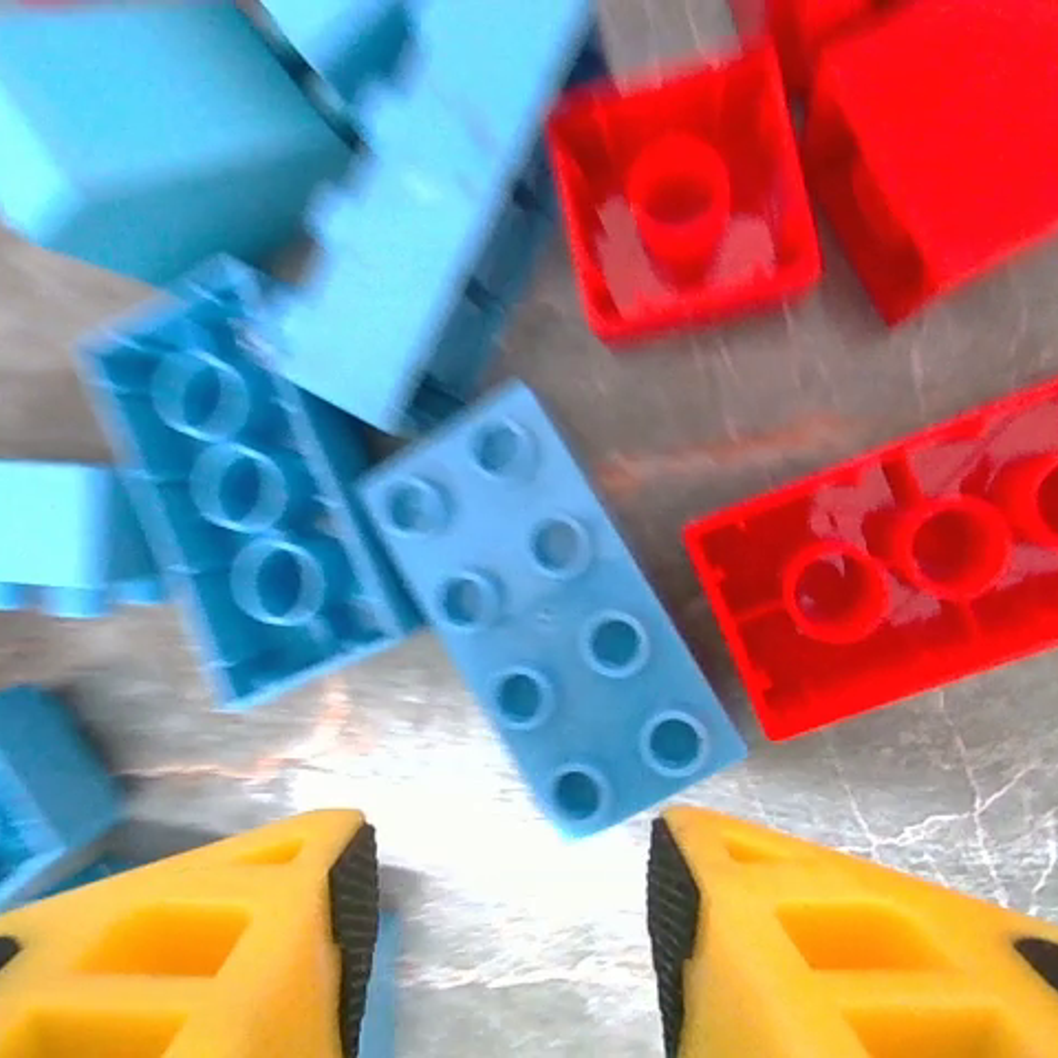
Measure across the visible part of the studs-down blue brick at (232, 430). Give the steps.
Real size ~ 6.4 cm
Opposite edges: (173, 290), (333, 669)
Size in the image = sqrt((333 - 173)**2 + (669 - 290)**2) = 411 px
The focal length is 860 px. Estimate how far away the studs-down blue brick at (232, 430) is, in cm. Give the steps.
Depth = focal length * real size / size in the image = 860 * 6.4 / 411 = 13.4 cm
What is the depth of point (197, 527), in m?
0.138
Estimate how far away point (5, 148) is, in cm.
11.2
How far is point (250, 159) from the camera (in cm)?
12.8
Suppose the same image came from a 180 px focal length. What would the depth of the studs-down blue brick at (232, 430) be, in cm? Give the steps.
Depth = focal length * real size / size in the image = 180 * 6.4 / 411 = 2.8 cm
